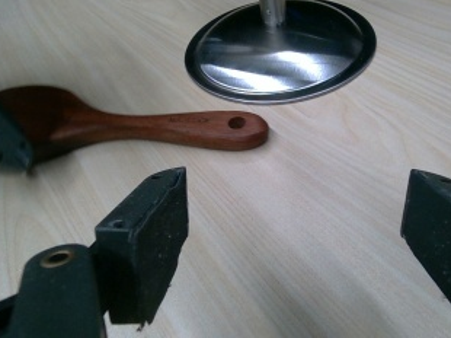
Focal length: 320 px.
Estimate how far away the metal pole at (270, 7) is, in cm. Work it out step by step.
True size ≈ 1.7 cm
Edge pixels: (261, 7), (284, 7)
Apparent size = 284 − 261 = 23 px
Depth = focal length × true size ÷ apparent size = 320 × 1.7 ÷ 23 = 23.7 cm
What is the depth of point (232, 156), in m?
0.181
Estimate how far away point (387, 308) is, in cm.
12.2
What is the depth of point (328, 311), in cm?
12.4
